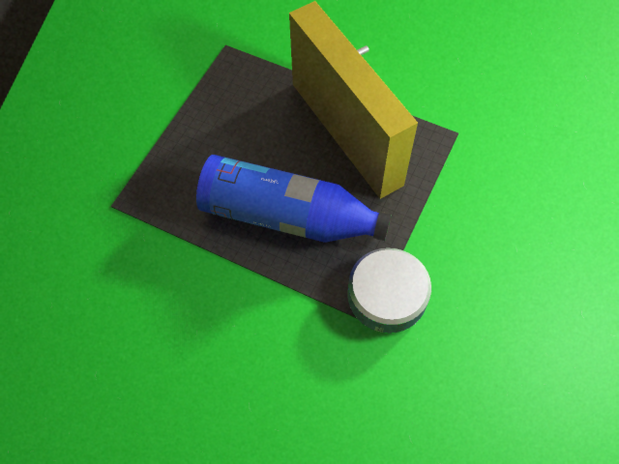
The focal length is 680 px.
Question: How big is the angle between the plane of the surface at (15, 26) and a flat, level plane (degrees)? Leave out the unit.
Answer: 90

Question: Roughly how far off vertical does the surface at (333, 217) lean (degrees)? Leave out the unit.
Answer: 47

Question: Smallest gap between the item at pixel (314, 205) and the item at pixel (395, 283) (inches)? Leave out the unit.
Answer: 0.4

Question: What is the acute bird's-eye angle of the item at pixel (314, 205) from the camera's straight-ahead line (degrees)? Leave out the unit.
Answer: 72

